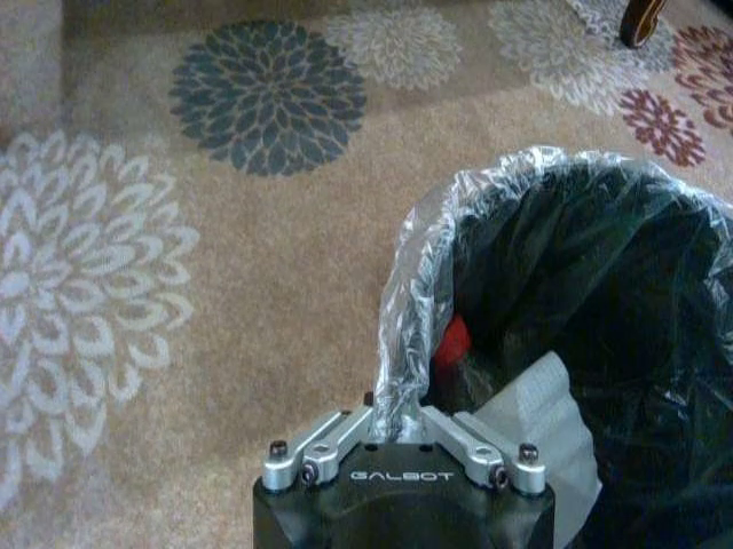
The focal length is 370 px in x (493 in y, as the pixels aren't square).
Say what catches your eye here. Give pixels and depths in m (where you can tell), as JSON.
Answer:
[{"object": "pale sheet", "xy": [538, 422], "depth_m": 0.251}, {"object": "clear crinkly liner", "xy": [412, 285]}, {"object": "red scrap", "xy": [455, 340], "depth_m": 0.266}]

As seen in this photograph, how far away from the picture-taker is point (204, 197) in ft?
1.960

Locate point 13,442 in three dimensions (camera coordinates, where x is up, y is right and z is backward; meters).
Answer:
(-0.140, -0.400, -0.414)

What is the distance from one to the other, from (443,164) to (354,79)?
241mm

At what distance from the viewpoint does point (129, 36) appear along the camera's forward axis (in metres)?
0.732

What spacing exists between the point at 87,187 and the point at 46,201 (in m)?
0.053

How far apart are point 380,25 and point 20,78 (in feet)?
2.307

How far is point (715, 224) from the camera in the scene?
0.620 ft

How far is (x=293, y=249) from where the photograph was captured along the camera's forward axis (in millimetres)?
582

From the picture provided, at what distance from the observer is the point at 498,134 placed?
0.783 meters

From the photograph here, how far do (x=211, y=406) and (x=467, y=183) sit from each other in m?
0.401

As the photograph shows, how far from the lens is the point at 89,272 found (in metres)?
0.513

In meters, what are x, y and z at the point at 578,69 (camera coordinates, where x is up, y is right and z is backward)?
(0.399, 0.534, -0.946)

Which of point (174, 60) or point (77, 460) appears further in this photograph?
point (174, 60)

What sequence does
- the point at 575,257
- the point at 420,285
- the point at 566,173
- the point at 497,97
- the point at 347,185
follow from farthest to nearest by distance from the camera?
the point at 497,97, the point at 347,185, the point at 575,257, the point at 566,173, the point at 420,285

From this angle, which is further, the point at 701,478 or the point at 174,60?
the point at 174,60

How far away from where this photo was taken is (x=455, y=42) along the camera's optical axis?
0.907 m

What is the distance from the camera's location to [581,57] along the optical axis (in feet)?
3.197
